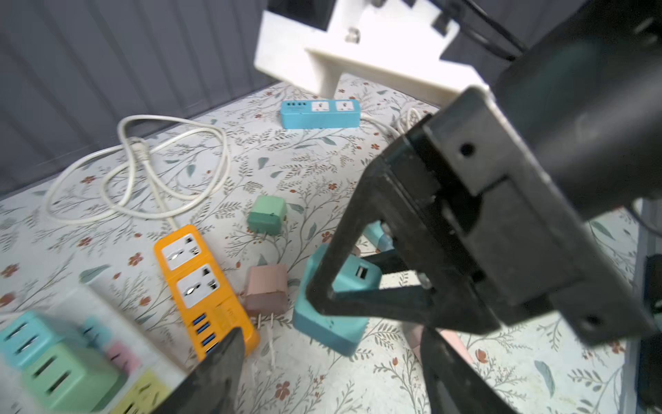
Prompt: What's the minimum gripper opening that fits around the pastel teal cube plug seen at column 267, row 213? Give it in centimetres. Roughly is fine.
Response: 4 centimeters

